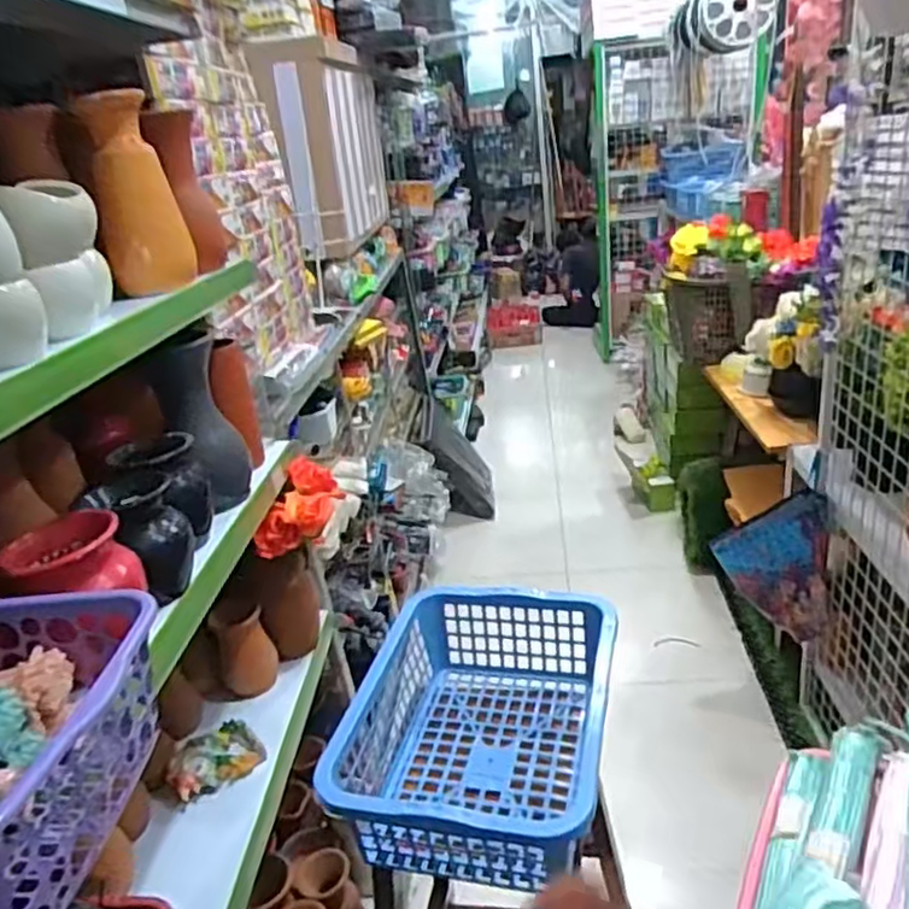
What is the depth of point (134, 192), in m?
1.03
